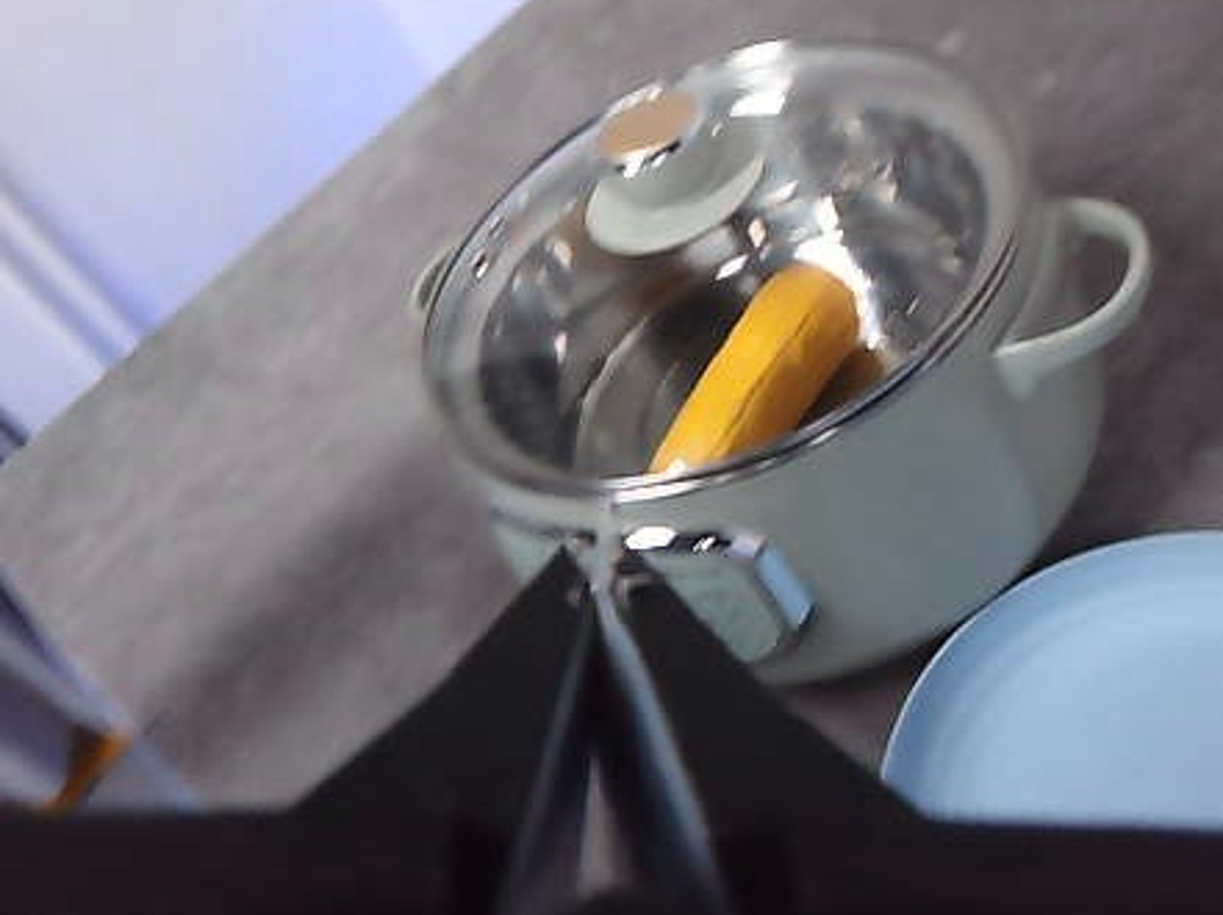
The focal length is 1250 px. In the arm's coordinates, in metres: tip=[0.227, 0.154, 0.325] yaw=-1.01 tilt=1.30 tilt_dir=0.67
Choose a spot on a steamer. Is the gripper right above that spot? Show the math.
Steamer: at (911, 506)
Where the gripper would land: below the image
Error right in the image ≈ 0.027 m
Error up in the image ≈ 0.197 m
Image right, in the arm's axes = (cos(yaw), sin(yaw)) = (cos(-1.01), sin(-1.01)) = (0.532, -0.847)
Image up, in the arm's axes = (-sin(yaw), cos(yaw)) = (0.847, 0.532)
Move = error right × image right + error up × image up = 0.027 × (0.532, -0.847) + 0.197 × (0.847, 0.532) = (0.181, 0.082) m
New position = tip + move = (0.227, 0.154) + (0.181, 0.082) = (0.408, 0.236) m
Length of the move = √(0.181² + 0.082²) = 0.199 m
Lined up (within 0.02 m)? 0.199 ≥ 0.02, so no
